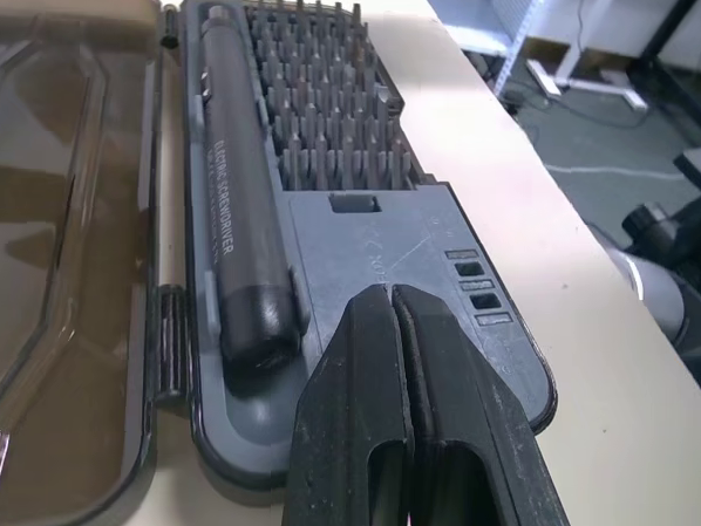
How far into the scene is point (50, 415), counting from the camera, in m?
The camera is 0.090 m from point (50, 415).

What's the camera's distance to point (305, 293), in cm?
That's 10.9 cm.

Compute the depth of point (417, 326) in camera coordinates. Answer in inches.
Approximately 3.0 in.

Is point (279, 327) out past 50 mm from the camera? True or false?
True.

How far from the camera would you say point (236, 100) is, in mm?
Somewhere near 146 mm.

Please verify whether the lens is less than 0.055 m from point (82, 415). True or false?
False.

